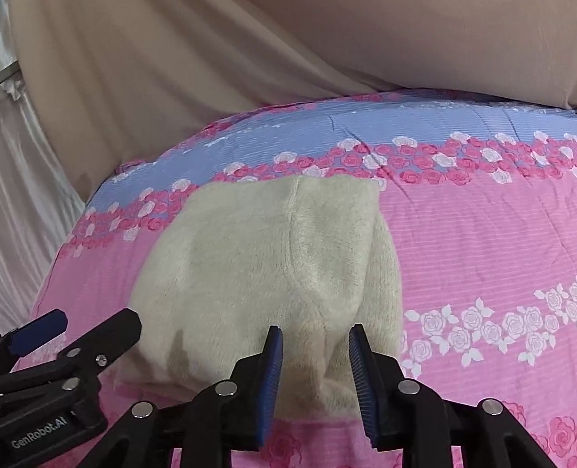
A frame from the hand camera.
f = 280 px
**Does pixel column 207, row 264 fall at a range of less than 50 centimeters from the camera?
Options: Yes | No**
Yes

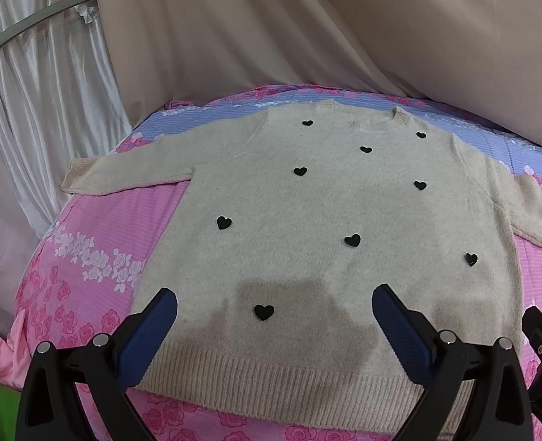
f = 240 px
**Does pixel column 100, row 152 fall at a range of less than 37 centimeters from the camera?
Options: No | Yes**
No

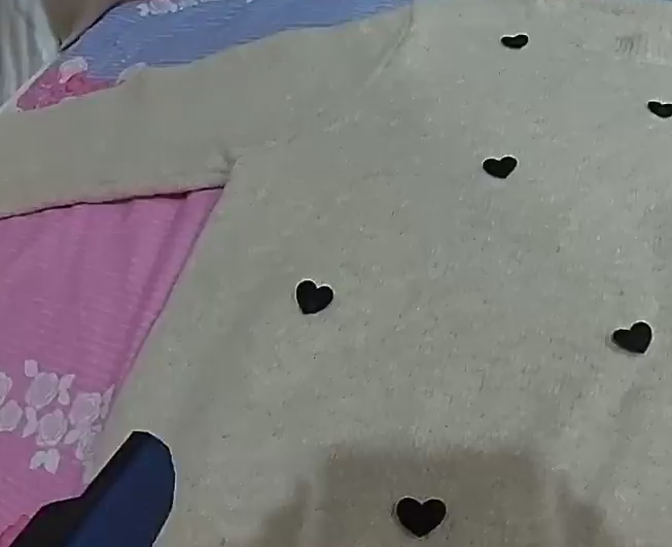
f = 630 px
**Does pixel column 491, row 149 fall at a range of less than 60 centimeters from the camera?
Options: No | Yes**
Yes

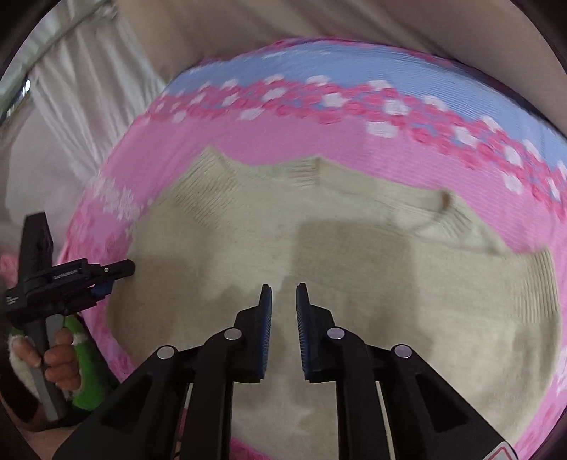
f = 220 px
**Does pixel column 424, row 275 fall at a range of less than 9 centimeters from the camera?
Options: No | Yes**
No

